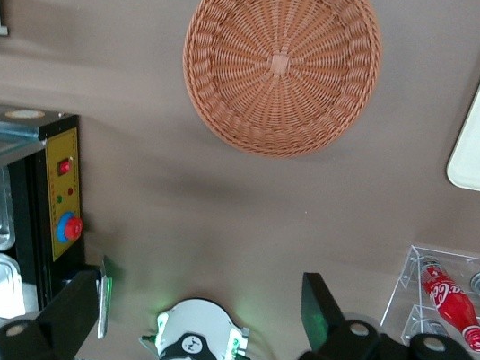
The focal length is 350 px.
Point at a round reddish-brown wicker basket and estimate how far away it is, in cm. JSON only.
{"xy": [283, 47], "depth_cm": 55.1}
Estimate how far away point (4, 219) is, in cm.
60.9
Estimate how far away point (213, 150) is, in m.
0.633
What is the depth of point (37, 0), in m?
0.590
